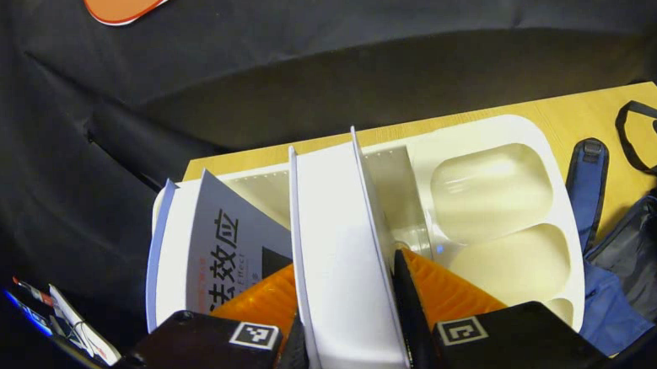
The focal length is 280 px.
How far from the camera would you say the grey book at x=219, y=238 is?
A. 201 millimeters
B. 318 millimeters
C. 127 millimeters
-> C
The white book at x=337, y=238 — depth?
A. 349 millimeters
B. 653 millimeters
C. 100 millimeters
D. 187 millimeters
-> C
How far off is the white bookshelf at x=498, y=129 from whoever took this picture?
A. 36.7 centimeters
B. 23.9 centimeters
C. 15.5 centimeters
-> C
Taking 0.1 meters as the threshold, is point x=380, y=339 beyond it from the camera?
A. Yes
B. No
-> B
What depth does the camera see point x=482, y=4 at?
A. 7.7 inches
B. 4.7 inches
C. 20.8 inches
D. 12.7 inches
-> A
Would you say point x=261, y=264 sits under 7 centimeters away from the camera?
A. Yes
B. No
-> B
